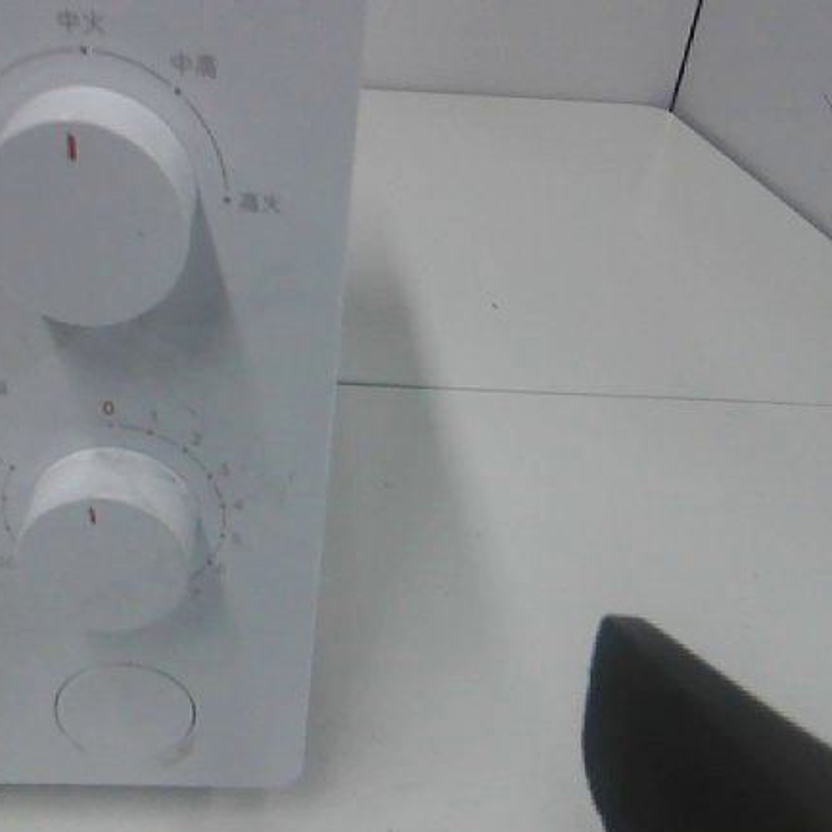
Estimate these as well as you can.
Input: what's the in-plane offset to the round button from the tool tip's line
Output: Left by 4.0 cm / down by 7.9 cm.
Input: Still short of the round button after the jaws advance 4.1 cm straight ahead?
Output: Yep.
